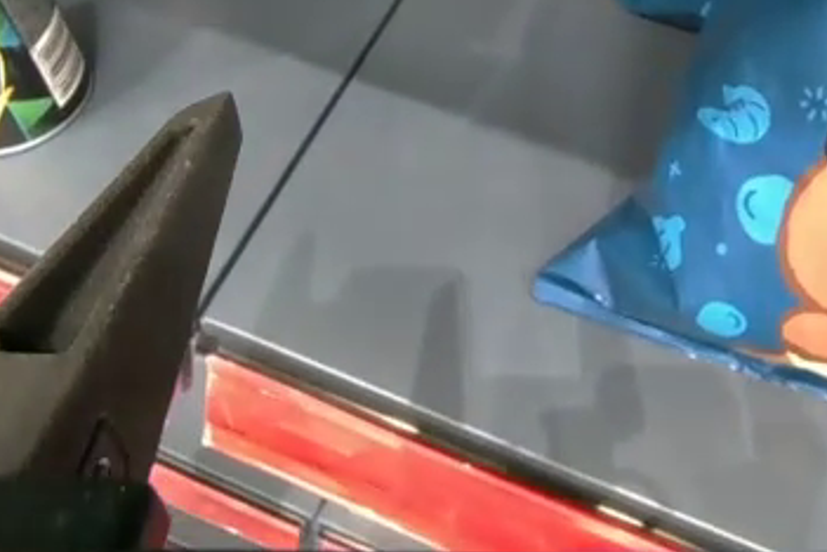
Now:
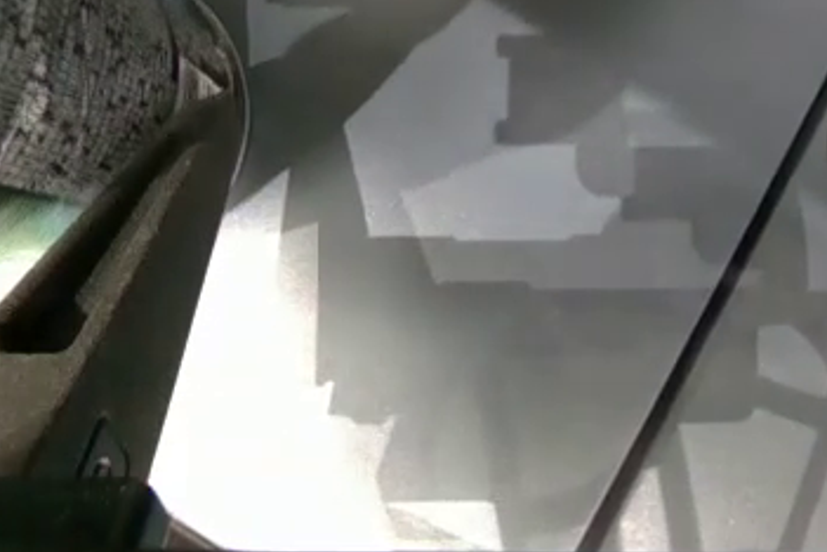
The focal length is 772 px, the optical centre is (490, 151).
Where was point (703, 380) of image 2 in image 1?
[326, 156]
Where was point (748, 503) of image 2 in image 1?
[349, 204]
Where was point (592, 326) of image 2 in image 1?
[269, 139]
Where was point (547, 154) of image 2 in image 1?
[248, 74]
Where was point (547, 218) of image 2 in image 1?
[247, 99]
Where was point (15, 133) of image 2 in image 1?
out of view
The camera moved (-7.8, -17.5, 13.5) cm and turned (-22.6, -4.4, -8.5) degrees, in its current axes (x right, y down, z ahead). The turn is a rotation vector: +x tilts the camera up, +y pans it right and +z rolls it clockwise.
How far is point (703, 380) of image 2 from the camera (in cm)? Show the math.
In image 1: (326, 156)
Lens distortion: small
Corrected for the turn = (326, 156) rotated by (22.6, 4.4, 8.5) degrees = (401, -184)
Disparity in y = -184 − 380 = -564 px
Pixels from centre = -184 − 151 = -335 px
Depth = (focal length × move down − pixels from centre × move ahead) / disparity = (772 × (-17.5) − (-335) × 13.5) / (-564) = (-13510 − (-4522.5)) / (-564) = -8987.5 / (-564) = 15.9 cm
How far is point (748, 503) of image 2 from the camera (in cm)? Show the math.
In image 1: (349, 204)
Lens distortion: small
Corrected for the turn = (349, 204) rotated by (22.6, 4.4, 8.5) degrees = (421, -126)
Disparity in y = -126 − 503 = -629 px
Pixels from centre = -126 − 151 = -277 px
Depth = (focal length × move down − pixels from centre × move ahead) / disparity = (772 × (-17.5) − (-277) × 13.5) / (-629) = (-13510 − (-3739.5)) / (-629) = -9770.5 / (-629) = 15.5 cm
